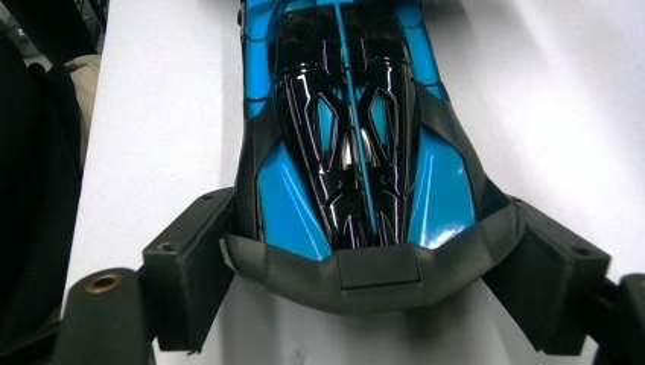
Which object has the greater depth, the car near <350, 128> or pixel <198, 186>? pixel <198, 186>
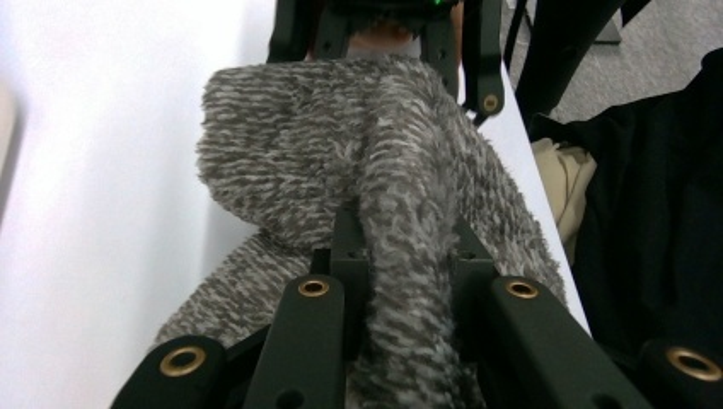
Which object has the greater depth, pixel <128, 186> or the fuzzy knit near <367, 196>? pixel <128, 186>
